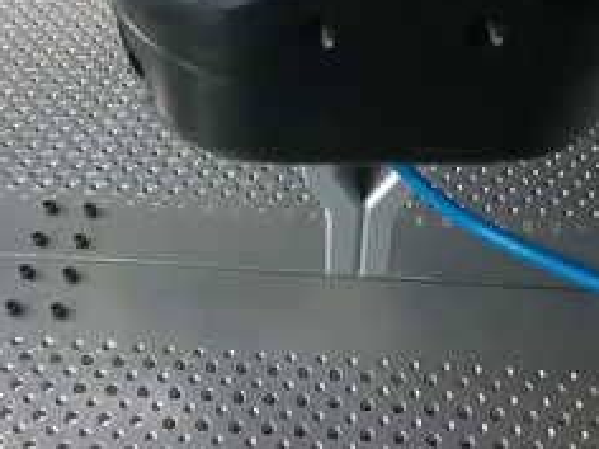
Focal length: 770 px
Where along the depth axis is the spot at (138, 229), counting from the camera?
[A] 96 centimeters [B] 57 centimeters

B

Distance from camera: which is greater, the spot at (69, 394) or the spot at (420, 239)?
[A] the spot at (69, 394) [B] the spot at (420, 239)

B

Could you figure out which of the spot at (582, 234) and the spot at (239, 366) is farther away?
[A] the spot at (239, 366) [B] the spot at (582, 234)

B

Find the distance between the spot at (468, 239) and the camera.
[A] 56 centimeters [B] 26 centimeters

A

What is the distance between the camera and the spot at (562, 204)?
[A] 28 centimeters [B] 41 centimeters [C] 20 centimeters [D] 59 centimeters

D

